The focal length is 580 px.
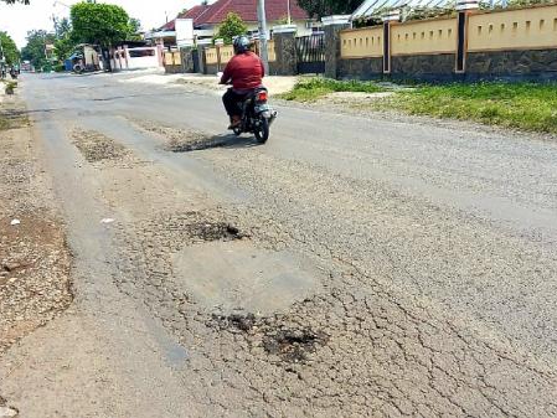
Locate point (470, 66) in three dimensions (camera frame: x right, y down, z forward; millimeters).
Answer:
(5815, -4317, 17579)

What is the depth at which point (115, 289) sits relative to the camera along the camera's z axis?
4.08 meters

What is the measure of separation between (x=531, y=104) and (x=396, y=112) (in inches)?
110

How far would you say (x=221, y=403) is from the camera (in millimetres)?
2732

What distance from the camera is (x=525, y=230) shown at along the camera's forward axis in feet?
15.7

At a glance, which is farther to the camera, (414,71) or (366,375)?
(414,71)

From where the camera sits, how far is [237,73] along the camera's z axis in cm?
973

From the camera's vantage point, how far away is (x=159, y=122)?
44.9ft

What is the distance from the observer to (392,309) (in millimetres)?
3541

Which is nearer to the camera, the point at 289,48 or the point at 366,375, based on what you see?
the point at 366,375

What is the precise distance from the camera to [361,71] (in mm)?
23488

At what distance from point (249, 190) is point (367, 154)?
244 cm

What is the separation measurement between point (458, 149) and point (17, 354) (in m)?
6.73

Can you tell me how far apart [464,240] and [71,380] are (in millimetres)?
3121

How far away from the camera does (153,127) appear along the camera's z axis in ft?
41.9

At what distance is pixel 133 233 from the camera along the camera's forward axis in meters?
5.27

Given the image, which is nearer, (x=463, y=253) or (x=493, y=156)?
(x=463, y=253)

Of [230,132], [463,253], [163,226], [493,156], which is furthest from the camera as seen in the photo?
[230,132]

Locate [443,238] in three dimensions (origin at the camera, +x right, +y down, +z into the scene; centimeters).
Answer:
(133, 24, 470)

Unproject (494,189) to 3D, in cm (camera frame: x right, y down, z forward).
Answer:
(226, -21, 610)

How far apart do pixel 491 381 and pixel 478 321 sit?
1.91 ft

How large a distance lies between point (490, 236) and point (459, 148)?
13.2 ft

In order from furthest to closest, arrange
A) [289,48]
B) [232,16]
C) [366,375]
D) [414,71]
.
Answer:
[232,16] → [289,48] → [414,71] → [366,375]
